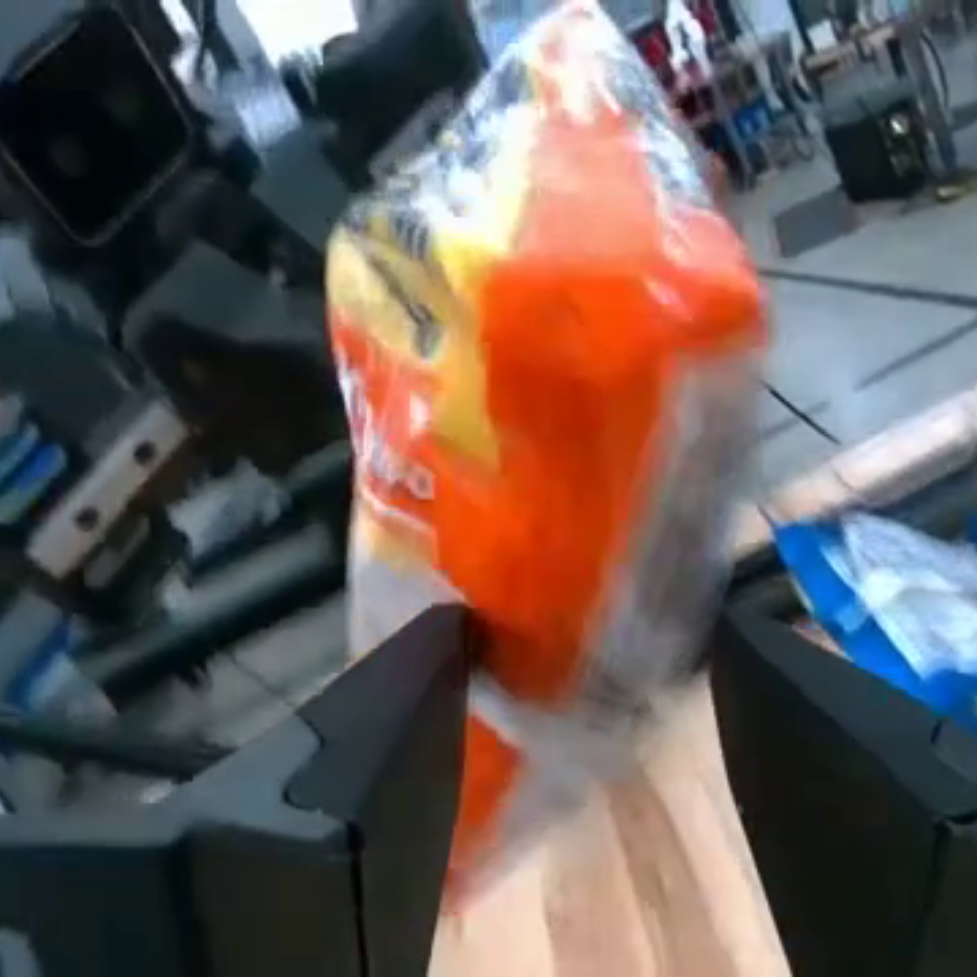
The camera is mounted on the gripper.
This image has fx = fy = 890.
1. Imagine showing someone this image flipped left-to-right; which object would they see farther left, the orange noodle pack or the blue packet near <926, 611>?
the blue packet
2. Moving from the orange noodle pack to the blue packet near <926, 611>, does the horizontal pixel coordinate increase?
yes
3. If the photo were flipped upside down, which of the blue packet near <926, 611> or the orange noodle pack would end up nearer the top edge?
the blue packet
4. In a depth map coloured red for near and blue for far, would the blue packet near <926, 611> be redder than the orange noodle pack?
no
